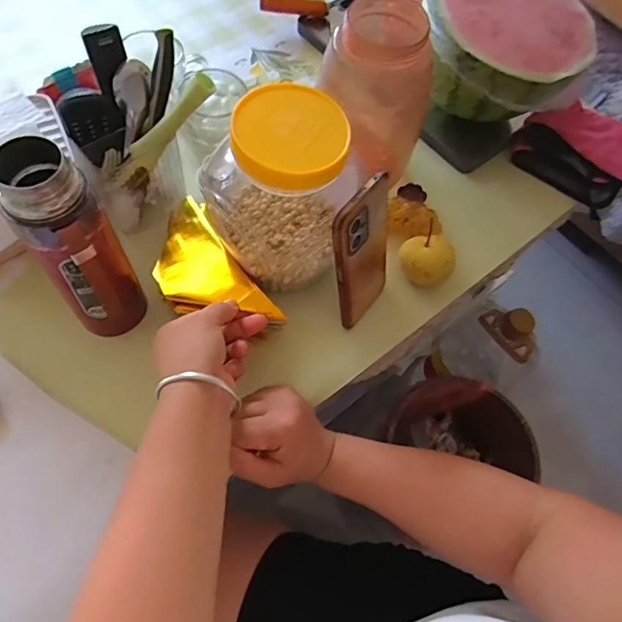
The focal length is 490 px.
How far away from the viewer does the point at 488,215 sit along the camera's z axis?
63.8cm

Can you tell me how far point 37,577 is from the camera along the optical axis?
390 millimetres

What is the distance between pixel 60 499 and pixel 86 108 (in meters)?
0.349

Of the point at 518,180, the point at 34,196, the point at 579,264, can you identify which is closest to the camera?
the point at 34,196

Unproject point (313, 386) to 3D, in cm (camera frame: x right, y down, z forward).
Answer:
(0.3, 8.2, 53.1)

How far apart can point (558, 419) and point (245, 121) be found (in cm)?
118.1

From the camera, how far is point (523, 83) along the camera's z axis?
0.536 m

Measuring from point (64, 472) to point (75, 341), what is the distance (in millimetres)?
136

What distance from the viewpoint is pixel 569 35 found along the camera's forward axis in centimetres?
53.6

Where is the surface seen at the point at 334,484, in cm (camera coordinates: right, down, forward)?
(2.1, 15.6, 43.9)

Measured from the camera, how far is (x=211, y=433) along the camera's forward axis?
35.6 cm

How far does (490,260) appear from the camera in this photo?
620 mm

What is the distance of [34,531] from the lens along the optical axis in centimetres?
40.3

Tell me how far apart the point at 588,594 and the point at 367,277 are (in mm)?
303

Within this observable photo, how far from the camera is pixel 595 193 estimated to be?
0.638 metres

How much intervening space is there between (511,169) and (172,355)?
1.683 ft

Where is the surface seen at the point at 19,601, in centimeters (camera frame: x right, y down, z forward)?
(-22.7, 22.7, 38.1)

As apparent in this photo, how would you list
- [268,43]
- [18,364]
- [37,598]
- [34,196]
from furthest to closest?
[268,43]
[18,364]
[37,598]
[34,196]

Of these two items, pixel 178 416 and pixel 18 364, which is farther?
pixel 18 364

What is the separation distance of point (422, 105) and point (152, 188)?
1.074 ft

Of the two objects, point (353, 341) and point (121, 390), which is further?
point (353, 341)

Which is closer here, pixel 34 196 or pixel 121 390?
pixel 34 196

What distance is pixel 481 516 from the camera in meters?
0.393
